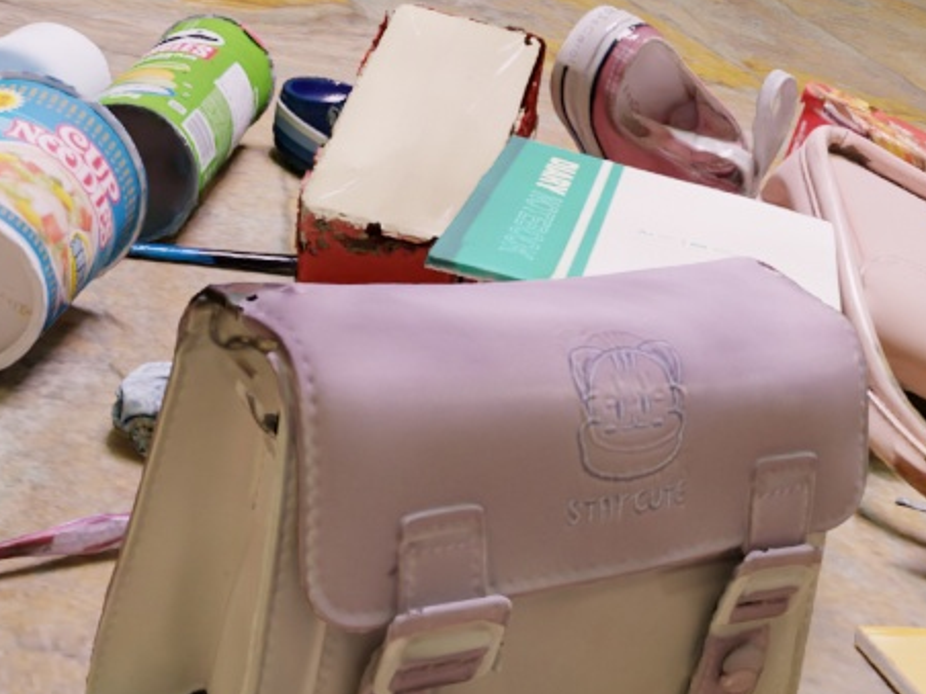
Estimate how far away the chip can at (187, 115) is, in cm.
97.5
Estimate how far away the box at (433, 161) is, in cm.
89.5
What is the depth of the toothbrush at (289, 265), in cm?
90.8
